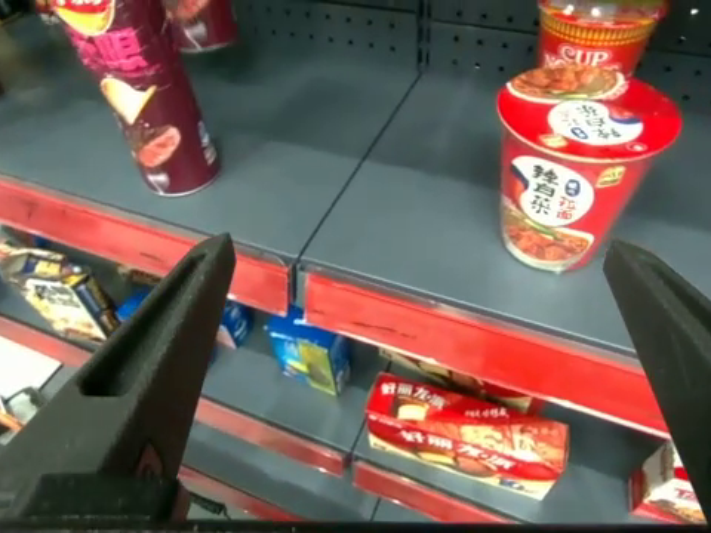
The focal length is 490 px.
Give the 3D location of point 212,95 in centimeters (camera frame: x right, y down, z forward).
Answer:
(-14.8, -17.8, 51.4)

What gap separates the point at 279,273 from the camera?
364mm

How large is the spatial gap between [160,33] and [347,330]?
24.0 cm

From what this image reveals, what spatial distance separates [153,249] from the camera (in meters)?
0.409

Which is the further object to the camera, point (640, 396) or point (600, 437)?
point (600, 437)

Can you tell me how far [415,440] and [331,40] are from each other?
490 millimetres

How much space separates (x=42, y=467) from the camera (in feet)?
0.220

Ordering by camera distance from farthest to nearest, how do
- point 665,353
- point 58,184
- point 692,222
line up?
point 58,184
point 692,222
point 665,353

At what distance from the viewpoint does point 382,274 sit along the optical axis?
34.4 cm

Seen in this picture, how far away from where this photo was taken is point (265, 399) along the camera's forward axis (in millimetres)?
742

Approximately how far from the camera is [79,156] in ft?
1.513

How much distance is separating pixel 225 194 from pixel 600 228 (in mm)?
289

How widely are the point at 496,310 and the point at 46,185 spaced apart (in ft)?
1.284

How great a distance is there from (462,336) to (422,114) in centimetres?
24.6

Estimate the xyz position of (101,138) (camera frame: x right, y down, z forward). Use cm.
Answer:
(-24.0, -12.2, 47.6)

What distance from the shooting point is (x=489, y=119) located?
458mm

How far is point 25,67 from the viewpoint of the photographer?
584 mm

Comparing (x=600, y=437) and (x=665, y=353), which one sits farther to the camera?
(x=600, y=437)

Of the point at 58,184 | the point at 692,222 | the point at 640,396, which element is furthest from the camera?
the point at 58,184

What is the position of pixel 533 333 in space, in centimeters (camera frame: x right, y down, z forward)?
(11.5, 4.3, 30.7)

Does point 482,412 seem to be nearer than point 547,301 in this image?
No

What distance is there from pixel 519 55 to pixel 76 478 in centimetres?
52.4

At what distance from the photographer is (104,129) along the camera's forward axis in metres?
0.485
